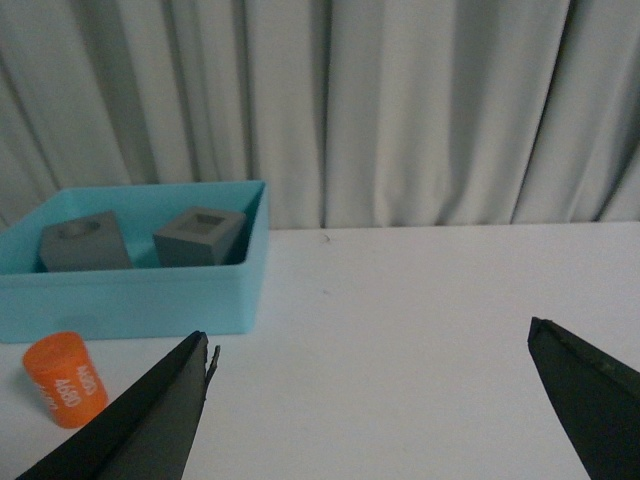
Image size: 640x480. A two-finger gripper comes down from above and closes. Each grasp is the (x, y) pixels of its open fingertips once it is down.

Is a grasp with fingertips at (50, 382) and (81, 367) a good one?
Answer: No

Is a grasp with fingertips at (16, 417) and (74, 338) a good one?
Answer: Yes

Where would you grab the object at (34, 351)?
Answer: [[21, 396], [103, 353]]

